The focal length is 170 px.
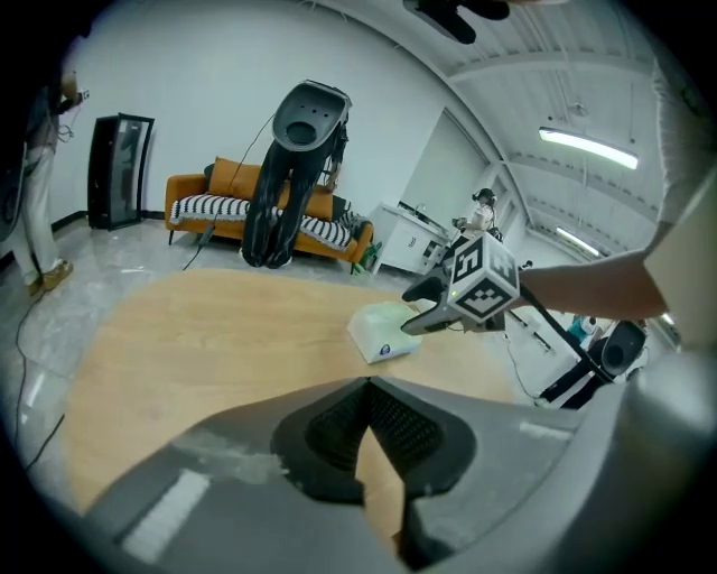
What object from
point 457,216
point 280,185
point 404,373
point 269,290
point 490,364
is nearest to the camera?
point 404,373

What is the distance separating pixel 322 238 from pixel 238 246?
779 millimetres

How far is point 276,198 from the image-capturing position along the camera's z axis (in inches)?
38.98

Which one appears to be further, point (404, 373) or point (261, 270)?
point (261, 270)

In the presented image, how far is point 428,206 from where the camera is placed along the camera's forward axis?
7.632 ft

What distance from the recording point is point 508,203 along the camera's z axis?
9.009 feet

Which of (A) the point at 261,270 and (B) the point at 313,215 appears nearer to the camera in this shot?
(A) the point at 261,270

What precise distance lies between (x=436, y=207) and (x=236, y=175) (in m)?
2.61

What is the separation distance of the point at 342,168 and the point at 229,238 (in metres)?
1.34

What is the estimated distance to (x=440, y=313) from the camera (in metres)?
0.23

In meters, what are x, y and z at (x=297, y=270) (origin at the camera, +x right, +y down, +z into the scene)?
(-0.547, -0.169, 1.360)

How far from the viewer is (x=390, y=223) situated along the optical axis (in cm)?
176.5

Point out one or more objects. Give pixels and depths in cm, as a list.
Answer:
- packet (383, 334): 28.5 cm
- black stand (297, 169): 89.8 cm
- orange sofa (219, 201): 94.9 cm

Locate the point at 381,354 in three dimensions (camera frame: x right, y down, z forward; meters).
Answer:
(0.033, 0.111, 0.282)

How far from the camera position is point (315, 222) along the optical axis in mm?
1351

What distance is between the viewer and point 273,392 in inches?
7.05

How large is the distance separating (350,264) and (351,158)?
3.821 ft

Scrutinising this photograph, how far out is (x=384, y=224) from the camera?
1.83 metres
